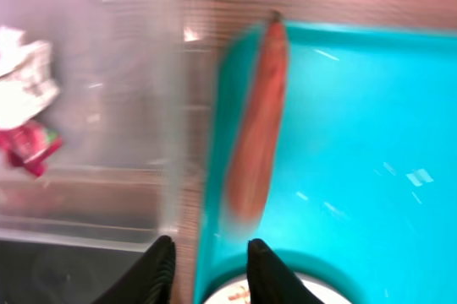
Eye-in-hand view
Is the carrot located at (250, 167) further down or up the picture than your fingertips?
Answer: Up.
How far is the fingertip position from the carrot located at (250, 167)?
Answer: 0.156m.
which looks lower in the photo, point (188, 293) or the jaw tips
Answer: Point (188, 293).
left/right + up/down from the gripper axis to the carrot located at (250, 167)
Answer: 0.036m right and 0.048m down.
